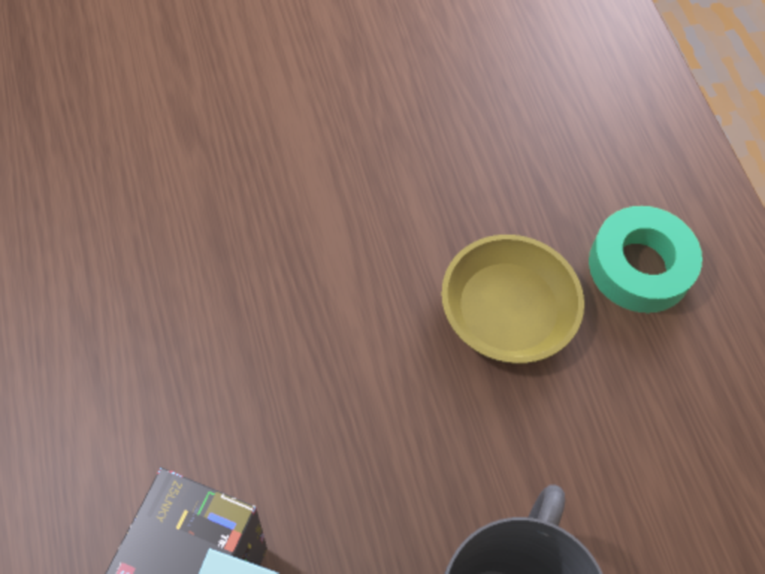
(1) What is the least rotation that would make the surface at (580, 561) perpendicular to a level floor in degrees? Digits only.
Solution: 1
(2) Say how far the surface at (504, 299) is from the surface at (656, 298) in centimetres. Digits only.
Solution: 8.7
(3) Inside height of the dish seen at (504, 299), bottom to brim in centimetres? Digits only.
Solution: 1.3
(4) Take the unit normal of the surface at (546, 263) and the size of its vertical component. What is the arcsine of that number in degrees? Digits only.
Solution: 36
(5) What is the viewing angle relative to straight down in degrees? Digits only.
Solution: 27
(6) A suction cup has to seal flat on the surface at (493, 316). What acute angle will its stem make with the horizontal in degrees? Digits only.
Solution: 90
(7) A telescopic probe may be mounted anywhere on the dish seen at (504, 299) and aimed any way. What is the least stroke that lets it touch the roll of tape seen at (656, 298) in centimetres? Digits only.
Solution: 1.6
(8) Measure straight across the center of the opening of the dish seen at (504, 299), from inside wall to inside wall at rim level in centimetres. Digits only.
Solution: 7.5
